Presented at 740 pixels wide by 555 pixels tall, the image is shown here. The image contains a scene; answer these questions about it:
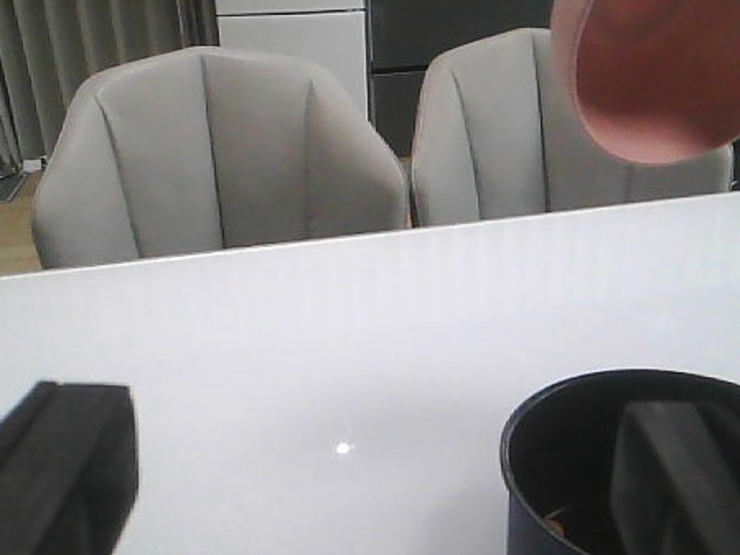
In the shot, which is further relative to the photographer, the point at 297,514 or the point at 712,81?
the point at 297,514

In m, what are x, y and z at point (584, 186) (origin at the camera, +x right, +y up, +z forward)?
(0.335, 0.142, 1.265)

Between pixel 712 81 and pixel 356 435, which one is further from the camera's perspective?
pixel 356 435

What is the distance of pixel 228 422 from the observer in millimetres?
595

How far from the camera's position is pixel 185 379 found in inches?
25.72

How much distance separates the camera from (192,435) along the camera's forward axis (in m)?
0.58

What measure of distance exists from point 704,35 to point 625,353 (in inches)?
13.03

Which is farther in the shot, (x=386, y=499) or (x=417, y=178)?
(x=417, y=178)

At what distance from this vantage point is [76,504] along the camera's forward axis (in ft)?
0.32

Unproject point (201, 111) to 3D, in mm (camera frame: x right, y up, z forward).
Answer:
(-239, 237, 1155)

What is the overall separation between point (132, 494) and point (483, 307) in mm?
647

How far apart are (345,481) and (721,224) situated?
0.60 metres

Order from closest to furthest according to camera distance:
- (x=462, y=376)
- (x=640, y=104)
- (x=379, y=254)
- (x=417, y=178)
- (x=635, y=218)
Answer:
(x=640, y=104) → (x=462, y=376) → (x=379, y=254) → (x=635, y=218) → (x=417, y=178)

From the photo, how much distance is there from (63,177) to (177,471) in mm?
603

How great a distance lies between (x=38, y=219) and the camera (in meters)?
1.00

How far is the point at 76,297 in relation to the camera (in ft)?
2.62

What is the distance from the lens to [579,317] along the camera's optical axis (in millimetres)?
728

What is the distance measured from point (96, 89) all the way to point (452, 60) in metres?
0.51

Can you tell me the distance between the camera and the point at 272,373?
25.83 inches

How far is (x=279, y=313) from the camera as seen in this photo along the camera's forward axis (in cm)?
75.4

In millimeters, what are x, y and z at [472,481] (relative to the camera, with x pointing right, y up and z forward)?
(65, -130, 518)

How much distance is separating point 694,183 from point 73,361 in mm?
914

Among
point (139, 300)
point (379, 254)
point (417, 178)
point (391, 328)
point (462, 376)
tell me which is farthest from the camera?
point (417, 178)
